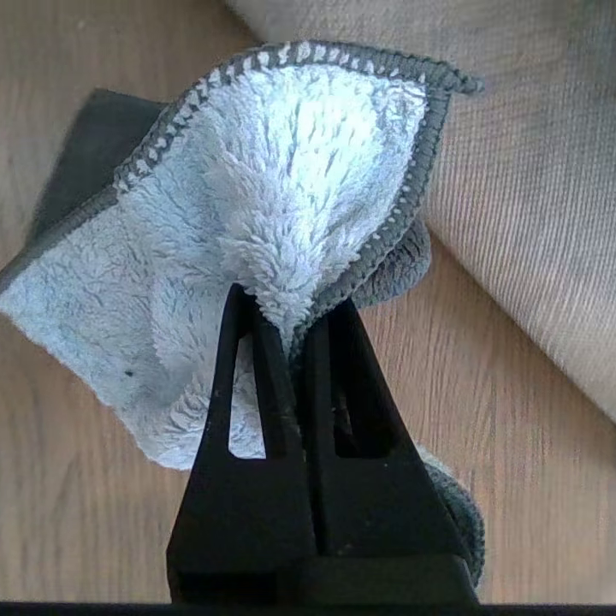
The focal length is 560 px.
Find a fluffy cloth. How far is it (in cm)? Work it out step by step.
Position in the image: (259, 198)
Edges: (159, 118), (340, 300)
Span in pixels = √((340 − 159)² + (300 − 118)²) = 257 px
Real span ≈ 4.9 cm
Distance = focal length × real span ÷ span in pixels = 560 × 4.9 ÷ 257 = 10.7 cm
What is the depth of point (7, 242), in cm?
25.3
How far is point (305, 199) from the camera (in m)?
0.098
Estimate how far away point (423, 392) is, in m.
0.318
